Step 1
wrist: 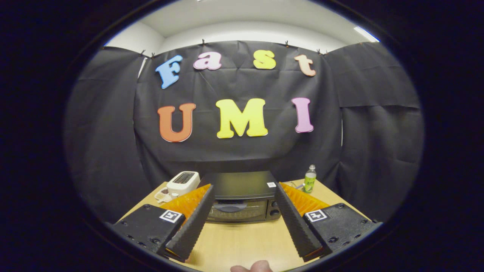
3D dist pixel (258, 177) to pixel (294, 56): 119.7 cm
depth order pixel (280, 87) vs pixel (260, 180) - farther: pixel (280, 87)
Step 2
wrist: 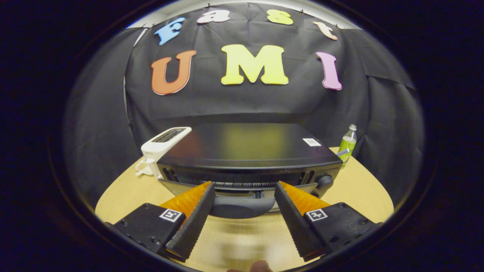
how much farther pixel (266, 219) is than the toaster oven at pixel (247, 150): 3.3 cm
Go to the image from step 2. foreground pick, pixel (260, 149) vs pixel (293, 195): pixel (293, 195)
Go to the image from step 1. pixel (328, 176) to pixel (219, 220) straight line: 103.8 cm
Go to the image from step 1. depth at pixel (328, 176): 93.0 cm
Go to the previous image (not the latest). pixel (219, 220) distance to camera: 40.5 cm
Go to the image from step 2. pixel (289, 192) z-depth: 11.7 cm
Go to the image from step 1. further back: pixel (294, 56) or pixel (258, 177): pixel (294, 56)
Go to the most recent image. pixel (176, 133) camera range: 38.2 cm
